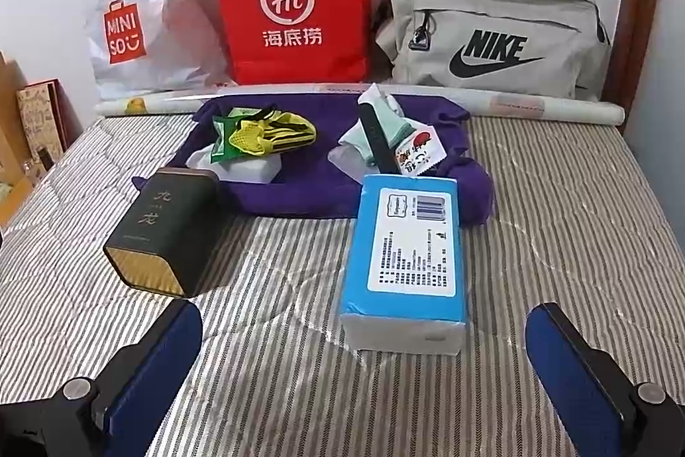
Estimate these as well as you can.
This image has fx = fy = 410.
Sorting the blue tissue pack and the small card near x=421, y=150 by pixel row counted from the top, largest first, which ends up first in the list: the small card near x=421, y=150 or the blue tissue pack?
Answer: The blue tissue pack.
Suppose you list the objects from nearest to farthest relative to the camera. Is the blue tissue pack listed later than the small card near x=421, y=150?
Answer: No.
